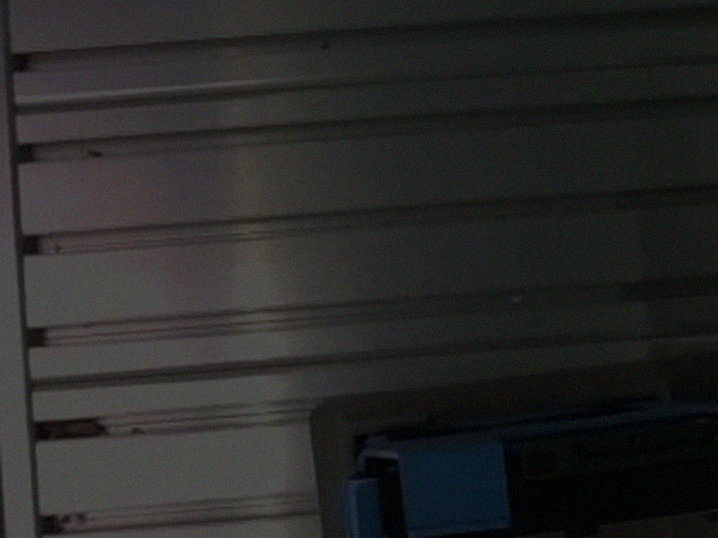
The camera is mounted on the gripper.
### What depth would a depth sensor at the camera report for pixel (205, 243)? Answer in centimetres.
38.7 cm

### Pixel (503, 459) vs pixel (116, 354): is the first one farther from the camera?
nope

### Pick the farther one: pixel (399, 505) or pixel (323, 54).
pixel (323, 54)

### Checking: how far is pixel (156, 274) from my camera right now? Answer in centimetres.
38.6 cm

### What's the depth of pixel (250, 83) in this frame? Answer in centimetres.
39.7 cm

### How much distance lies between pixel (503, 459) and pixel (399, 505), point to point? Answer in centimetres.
2.8 cm

